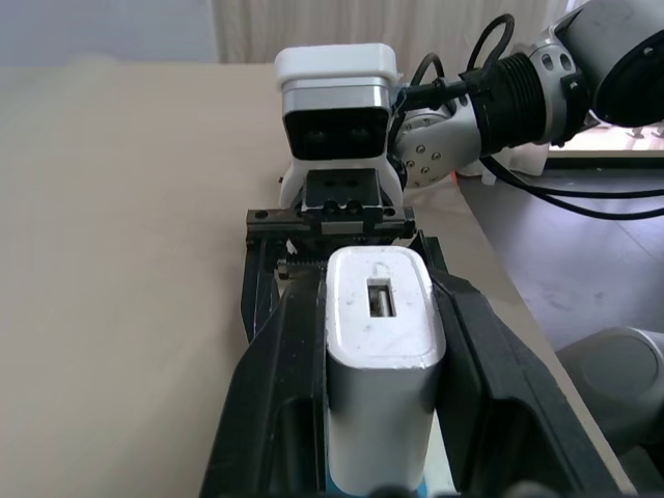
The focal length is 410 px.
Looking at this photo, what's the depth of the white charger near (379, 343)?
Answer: 3 inches
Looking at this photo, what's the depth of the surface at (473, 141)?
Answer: 11 inches
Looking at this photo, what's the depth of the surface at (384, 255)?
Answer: 4 inches
